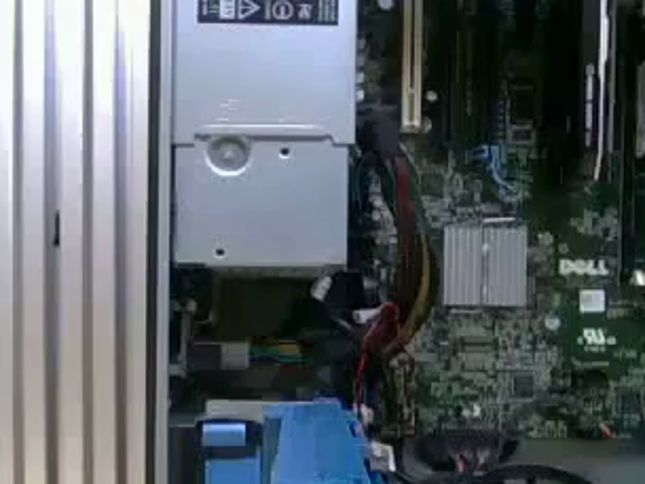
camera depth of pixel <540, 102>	46.3cm
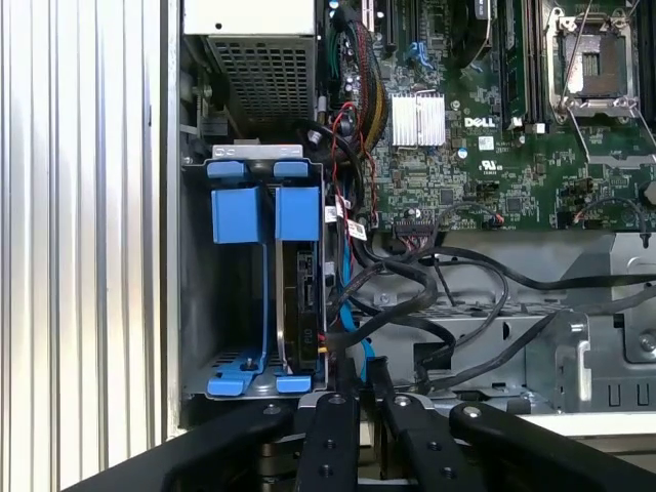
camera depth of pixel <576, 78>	34.8cm
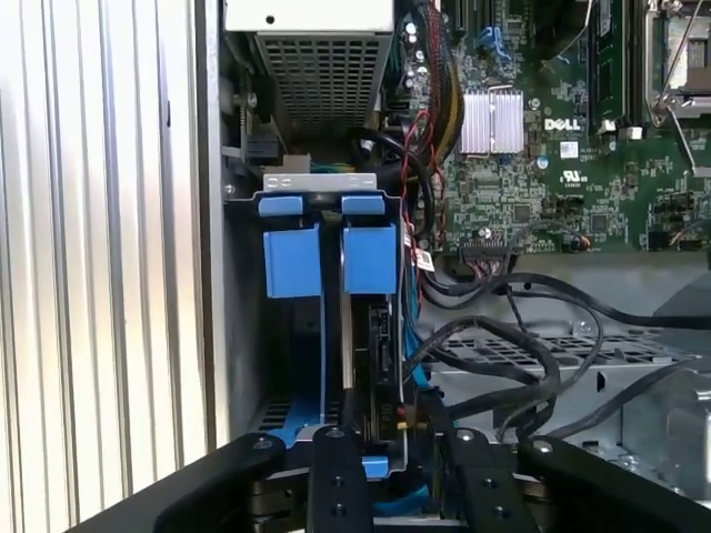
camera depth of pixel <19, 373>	31.0cm
